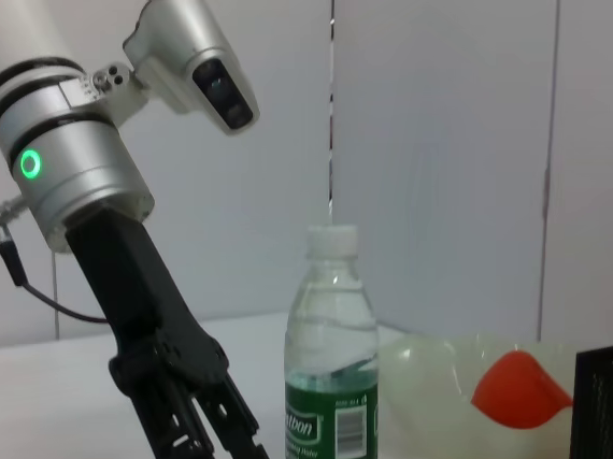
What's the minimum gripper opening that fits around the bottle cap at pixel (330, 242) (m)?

0.020 m.

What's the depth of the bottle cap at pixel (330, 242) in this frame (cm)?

39.2 cm.

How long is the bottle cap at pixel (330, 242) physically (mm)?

30 mm.

